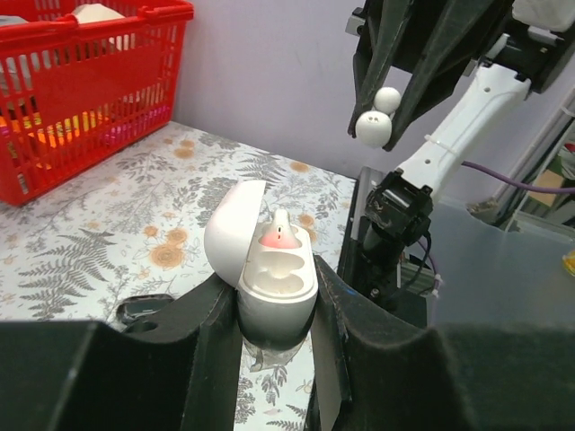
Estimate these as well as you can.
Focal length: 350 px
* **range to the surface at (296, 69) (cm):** 70.6
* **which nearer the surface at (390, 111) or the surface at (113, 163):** surface at (390, 111)
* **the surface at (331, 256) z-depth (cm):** 55.8
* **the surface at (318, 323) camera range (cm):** 10.6
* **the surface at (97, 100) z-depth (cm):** 54.3
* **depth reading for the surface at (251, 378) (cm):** 38.2
